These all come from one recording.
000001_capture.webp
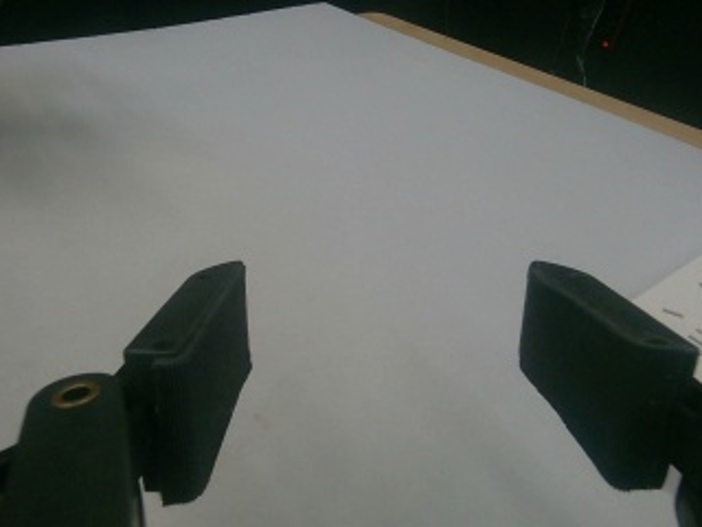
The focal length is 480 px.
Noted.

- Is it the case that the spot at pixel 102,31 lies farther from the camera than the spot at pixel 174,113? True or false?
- True.
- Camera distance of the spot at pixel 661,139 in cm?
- 40.5 centimetres.
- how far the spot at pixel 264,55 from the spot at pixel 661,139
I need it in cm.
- approx 37.8 centimetres
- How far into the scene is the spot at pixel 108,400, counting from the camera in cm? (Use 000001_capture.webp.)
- Looks like 6.2 centimetres.
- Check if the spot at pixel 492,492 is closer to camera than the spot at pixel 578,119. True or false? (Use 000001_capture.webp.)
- True.
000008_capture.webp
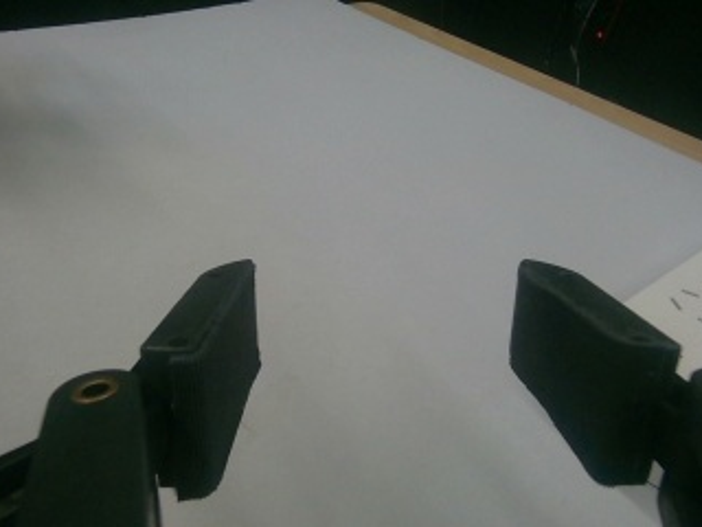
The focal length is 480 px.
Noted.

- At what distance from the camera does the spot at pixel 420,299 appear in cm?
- Estimated at 25.4 centimetres.
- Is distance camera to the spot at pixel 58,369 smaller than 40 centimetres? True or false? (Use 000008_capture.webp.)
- True.
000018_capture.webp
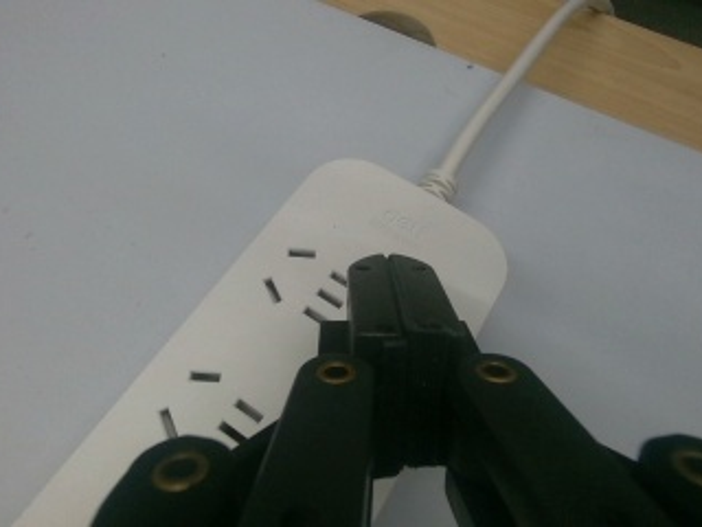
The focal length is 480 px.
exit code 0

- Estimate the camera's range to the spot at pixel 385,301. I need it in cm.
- Its depth is about 8.7 centimetres.
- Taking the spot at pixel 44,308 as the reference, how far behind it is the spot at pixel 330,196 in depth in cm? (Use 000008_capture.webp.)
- 9.3 centimetres behind.
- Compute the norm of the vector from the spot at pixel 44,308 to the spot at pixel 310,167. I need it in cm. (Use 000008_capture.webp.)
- It's about 18.6 centimetres.
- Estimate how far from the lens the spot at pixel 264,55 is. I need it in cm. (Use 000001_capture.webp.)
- Maybe 49.4 centimetres.
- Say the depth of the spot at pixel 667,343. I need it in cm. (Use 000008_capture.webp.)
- The camera is 7.0 centimetres from the spot at pixel 667,343.
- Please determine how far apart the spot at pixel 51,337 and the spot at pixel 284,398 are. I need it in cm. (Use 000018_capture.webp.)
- I get 8.8 centimetres.
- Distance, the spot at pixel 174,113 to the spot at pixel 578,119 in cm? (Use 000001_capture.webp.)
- My estimate is 34.5 centimetres.
